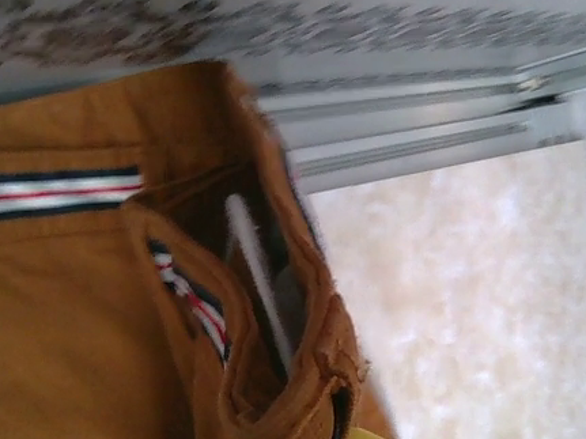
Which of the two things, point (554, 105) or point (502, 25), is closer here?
point (502, 25)

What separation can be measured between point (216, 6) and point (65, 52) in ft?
0.200

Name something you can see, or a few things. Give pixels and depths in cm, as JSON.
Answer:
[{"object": "striped label", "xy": [7, 196], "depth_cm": 23.3}, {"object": "pants", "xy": [33, 366], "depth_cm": 22.7}]

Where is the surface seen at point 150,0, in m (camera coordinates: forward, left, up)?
(0.171, 0.044, 0.067)

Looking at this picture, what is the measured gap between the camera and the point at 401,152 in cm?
39.3

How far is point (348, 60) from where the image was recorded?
1.062ft

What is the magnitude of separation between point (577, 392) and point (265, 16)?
484 mm

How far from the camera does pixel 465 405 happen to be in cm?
40.7

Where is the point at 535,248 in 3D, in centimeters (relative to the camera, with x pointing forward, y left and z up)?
(47.3, -21.8, -2.6)

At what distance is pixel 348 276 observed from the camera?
1.131 feet

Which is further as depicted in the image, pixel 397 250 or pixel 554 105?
pixel 554 105

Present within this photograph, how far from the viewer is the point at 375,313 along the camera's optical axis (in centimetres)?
35.7

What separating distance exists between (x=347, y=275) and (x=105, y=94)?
0.588 ft

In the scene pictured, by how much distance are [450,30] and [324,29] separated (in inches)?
3.75

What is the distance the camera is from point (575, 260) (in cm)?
51.4

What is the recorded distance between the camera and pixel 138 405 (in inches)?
9.52

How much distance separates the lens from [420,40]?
31.0 centimetres

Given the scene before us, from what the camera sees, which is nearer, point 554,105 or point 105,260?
point 105,260
